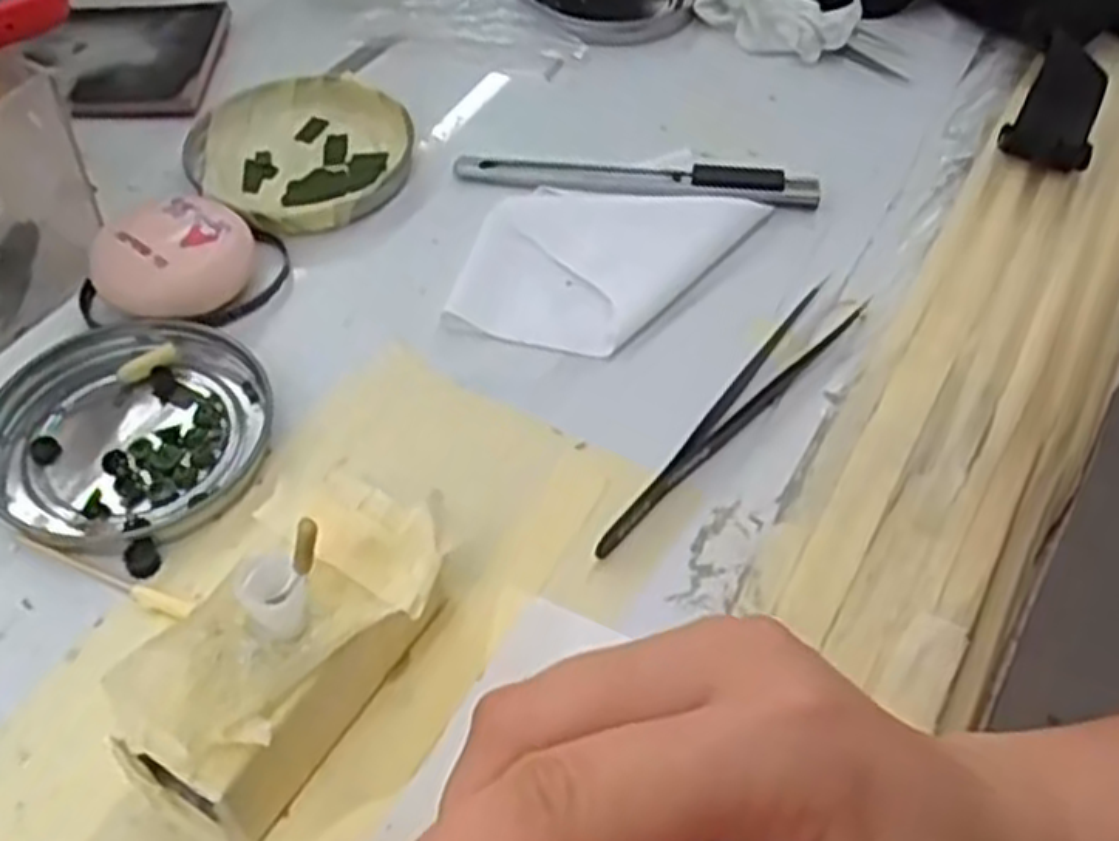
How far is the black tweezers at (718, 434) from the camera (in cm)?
32.6
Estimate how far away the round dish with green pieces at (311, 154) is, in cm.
39.9
